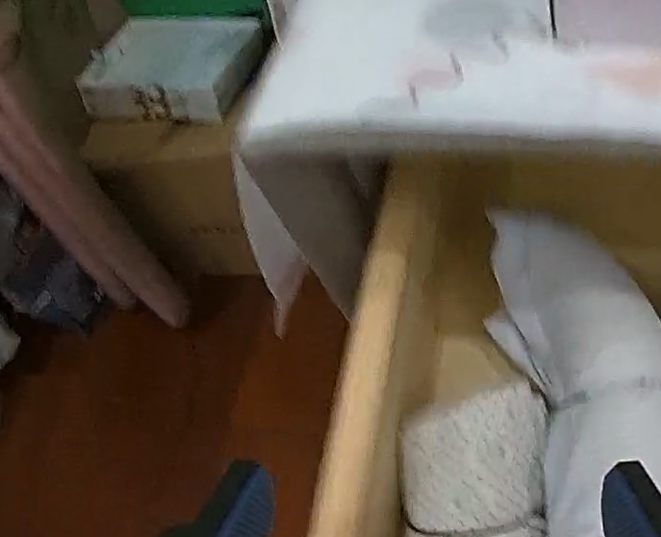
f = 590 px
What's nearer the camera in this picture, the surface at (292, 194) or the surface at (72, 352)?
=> the surface at (292, 194)
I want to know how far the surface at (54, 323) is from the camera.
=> 846 millimeters
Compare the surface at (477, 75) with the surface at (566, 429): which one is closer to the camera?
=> the surface at (477, 75)
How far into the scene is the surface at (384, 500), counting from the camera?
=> 207 millimeters
